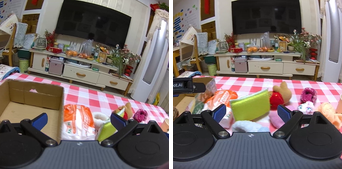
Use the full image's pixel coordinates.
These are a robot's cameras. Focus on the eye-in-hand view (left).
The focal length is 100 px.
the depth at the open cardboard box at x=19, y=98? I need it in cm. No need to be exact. 30 centimeters.
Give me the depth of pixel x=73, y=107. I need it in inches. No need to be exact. 11 inches.
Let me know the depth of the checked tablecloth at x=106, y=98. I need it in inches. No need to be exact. 21 inches.
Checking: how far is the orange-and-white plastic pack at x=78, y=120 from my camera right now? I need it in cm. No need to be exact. 23 centimeters.
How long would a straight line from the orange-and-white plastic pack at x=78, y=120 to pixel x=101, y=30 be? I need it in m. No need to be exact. 1.57 meters.
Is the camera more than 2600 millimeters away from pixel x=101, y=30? No.
